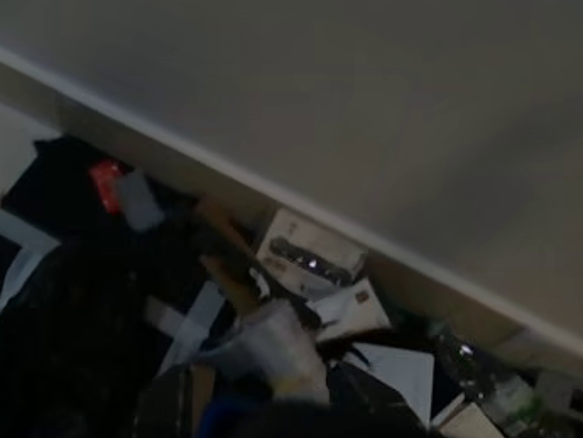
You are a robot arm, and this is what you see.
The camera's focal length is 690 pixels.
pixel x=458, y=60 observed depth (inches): 22.2
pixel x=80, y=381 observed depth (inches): 25.6
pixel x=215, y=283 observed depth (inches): 31.3
